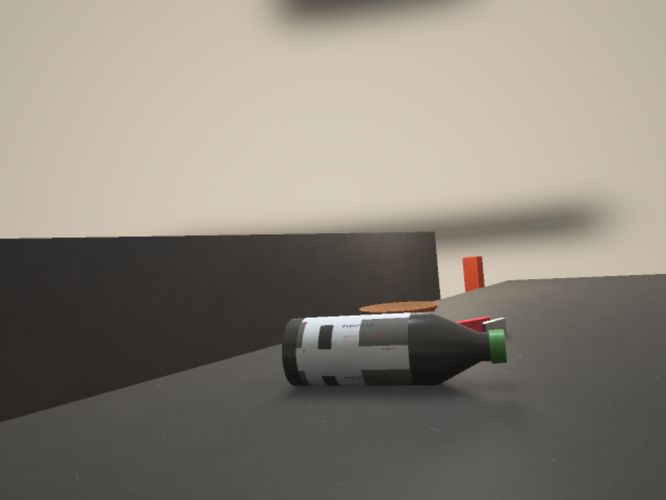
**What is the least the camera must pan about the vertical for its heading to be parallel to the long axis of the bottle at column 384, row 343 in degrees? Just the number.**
73

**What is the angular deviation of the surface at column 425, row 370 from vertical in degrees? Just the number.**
24

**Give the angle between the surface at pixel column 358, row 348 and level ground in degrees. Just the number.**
76

